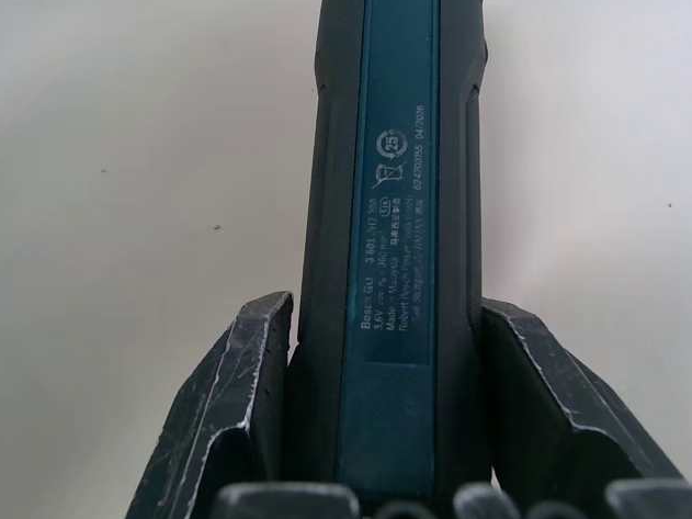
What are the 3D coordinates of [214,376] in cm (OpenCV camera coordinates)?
(-2.0, 1.8, 6.5)

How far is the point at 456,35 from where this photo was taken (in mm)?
85

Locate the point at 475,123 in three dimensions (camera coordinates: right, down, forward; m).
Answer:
(0.026, -0.027, 0.086)

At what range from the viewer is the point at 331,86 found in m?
0.088

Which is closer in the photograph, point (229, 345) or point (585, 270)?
point (229, 345)

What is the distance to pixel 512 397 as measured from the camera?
0.230 ft

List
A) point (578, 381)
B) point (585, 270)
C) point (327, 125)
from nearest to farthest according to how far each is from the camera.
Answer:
point (578, 381) → point (327, 125) → point (585, 270)

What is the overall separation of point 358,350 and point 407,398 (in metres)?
0.011

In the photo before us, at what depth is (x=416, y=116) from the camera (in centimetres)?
8.2

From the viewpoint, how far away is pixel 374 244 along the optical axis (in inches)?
3.03

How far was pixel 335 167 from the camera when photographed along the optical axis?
0.083m

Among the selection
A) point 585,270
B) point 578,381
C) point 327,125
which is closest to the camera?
point 578,381

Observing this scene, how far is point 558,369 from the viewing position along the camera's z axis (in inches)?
2.55

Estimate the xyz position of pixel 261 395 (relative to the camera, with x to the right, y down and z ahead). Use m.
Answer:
(-0.012, 0.020, 0.064)

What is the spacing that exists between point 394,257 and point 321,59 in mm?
47

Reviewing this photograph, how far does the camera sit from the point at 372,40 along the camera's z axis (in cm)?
8.7

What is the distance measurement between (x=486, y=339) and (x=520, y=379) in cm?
1.3

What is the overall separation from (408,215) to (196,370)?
0.044 metres

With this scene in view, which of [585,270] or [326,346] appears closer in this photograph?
[326,346]

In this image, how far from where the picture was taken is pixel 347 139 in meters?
0.083
